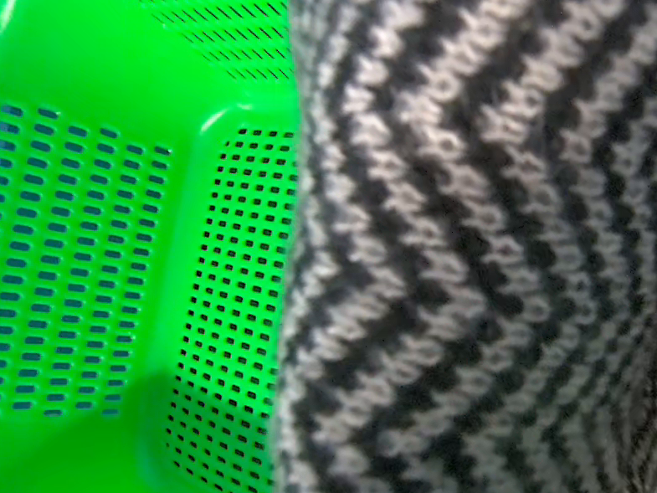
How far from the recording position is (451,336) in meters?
0.08

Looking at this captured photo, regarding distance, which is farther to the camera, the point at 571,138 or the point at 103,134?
the point at 103,134

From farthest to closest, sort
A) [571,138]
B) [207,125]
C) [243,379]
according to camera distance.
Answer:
1. [207,125]
2. [243,379]
3. [571,138]

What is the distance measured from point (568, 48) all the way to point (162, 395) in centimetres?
30.2

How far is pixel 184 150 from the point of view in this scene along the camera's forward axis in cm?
34.2

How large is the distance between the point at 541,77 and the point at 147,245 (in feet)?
0.94

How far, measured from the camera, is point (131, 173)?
0.33 metres

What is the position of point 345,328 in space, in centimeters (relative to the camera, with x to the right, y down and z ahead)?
(0.3, 1.1, 8.4)

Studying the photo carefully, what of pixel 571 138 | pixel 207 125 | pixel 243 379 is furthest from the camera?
pixel 207 125

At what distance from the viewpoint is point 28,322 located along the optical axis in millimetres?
306

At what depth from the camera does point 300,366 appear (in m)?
0.09

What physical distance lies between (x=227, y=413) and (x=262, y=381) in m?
0.03

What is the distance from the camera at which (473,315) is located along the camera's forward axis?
79 mm

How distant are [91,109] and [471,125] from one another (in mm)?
267

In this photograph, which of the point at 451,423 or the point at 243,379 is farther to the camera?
the point at 243,379

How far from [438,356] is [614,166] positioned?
0.04 meters

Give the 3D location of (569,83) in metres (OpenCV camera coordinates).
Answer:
(0.033, -0.021, 0.074)

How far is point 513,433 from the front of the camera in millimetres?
82

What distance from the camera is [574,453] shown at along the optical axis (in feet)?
0.29

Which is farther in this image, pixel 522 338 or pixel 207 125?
pixel 207 125

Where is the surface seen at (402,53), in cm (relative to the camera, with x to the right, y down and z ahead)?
(1.1, -2.4, 8.0)

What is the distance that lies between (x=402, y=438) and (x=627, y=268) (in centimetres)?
4.3

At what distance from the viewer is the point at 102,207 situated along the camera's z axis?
0.32 metres
